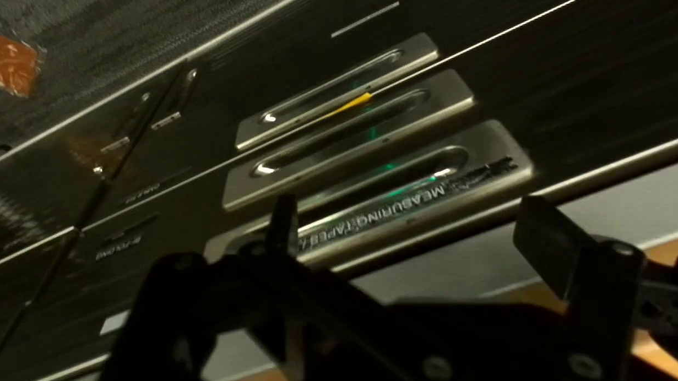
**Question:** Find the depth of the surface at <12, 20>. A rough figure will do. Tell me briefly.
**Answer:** Roughly 90 cm from the viewpoint.

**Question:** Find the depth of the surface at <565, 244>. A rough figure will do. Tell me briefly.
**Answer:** Roughly 13 cm from the viewpoint.

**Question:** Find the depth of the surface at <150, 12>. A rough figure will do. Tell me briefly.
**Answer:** Roughly 89 cm from the viewpoint.

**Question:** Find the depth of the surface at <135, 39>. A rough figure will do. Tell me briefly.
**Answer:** Roughly 92 cm from the viewpoint.

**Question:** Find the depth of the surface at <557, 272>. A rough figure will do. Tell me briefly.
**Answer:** Roughly 13 cm from the viewpoint.

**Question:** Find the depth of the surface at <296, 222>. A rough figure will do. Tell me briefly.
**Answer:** Roughly 15 cm from the viewpoint.

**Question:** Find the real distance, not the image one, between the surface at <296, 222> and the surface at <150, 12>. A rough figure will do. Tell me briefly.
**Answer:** Roughly 94 cm in a straight line.

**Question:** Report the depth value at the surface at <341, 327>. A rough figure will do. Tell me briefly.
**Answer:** About 8 cm.

